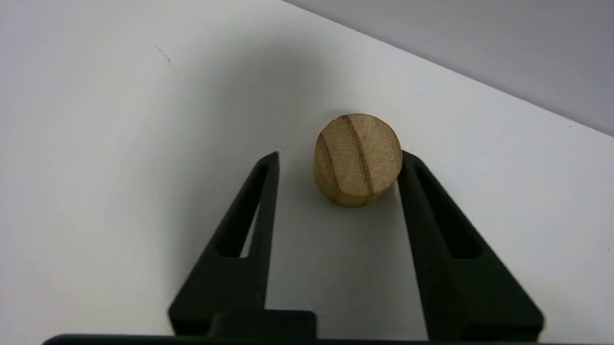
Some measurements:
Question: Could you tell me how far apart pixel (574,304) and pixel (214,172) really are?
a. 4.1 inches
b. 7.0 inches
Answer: b.

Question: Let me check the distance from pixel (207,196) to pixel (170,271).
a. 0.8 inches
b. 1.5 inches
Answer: b.

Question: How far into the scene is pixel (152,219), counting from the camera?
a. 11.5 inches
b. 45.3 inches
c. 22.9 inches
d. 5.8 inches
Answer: d.

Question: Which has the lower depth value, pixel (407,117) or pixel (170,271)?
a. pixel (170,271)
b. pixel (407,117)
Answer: a.

